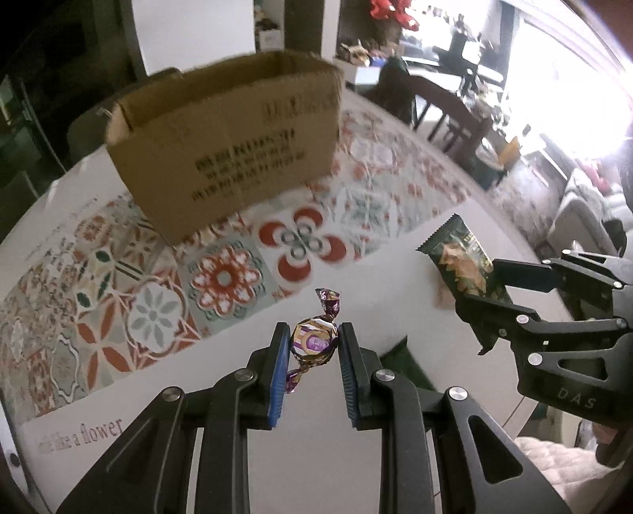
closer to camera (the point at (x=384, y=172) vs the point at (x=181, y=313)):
the point at (x=181, y=313)
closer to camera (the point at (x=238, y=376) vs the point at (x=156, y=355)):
the point at (x=238, y=376)
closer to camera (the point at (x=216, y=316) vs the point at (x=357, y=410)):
the point at (x=357, y=410)
